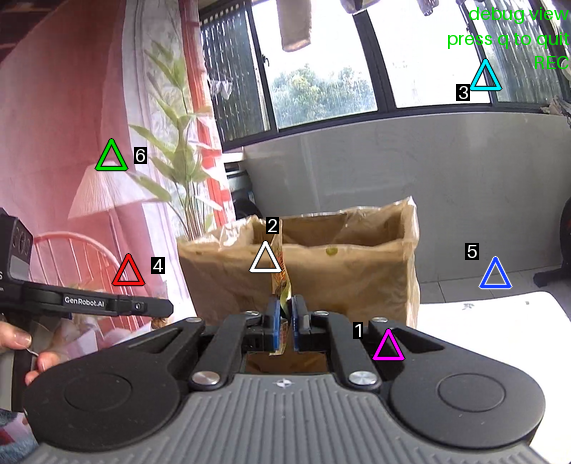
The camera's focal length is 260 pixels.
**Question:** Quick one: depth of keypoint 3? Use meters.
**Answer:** 1.081 m, roughly.

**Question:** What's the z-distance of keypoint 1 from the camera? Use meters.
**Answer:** Around 0.071 m.

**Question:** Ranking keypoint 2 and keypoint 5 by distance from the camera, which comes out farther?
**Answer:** Keypoint 5.

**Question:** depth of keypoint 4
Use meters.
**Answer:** I'd estimate 0.604 m.

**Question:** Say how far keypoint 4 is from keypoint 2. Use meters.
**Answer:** Looks like 0.515 m.

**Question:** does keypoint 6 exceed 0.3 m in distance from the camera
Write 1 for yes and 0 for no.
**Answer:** 1

